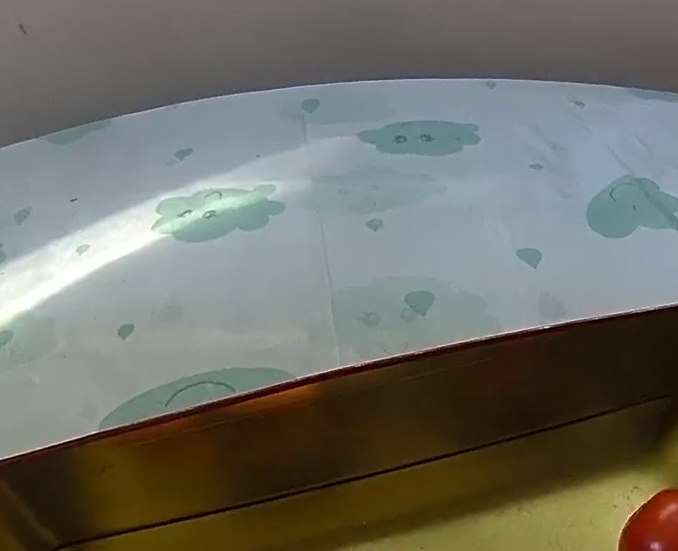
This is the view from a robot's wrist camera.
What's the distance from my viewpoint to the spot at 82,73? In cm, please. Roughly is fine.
51cm.
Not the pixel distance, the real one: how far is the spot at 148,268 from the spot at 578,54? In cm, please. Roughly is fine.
42cm.
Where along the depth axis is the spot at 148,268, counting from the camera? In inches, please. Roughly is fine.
11in.
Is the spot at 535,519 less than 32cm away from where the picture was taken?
Yes.
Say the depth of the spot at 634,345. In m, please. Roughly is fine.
0.17m.
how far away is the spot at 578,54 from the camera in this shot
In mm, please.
495mm.
